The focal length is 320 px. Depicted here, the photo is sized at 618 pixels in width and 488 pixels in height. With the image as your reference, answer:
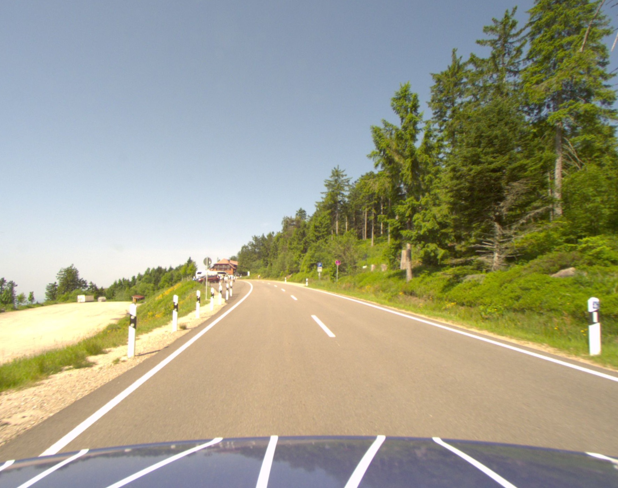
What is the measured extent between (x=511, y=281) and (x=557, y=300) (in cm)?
220

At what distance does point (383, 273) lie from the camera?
28.1 meters

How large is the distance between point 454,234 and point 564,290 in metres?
6.63

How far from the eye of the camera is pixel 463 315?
1266 centimetres

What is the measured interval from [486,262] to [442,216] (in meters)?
3.67

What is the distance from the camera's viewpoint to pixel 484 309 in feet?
39.0

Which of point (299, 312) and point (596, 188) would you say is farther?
point (596, 188)

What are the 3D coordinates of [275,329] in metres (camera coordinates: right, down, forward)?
(-1.06, 2.61, 9.34)

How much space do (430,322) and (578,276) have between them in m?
4.04

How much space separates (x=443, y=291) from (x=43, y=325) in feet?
172

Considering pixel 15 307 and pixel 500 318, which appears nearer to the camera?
pixel 500 318

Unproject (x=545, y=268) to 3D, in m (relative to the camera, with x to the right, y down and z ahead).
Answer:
(7.33, 0.84, 10.82)

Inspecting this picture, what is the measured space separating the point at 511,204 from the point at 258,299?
14.2m

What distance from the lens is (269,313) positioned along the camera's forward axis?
43.8 feet

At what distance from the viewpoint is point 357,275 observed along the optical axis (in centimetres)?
3277

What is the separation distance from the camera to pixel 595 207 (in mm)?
14825

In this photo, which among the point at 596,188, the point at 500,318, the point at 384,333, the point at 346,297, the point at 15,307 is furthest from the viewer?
the point at 15,307

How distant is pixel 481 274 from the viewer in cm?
1441

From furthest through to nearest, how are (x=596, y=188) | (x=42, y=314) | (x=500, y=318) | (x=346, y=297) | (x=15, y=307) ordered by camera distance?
1. (x=15, y=307)
2. (x=42, y=314)
3. (x=346, y=297)
4. (x=596, y=188)
5. (x=500, y=318)

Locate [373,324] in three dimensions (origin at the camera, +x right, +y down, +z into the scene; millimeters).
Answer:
(2079, 2678, 10513)

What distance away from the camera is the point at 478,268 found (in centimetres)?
1453

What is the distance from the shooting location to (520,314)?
33.1 ft

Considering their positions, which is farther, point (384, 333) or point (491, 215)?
point (491, 215)
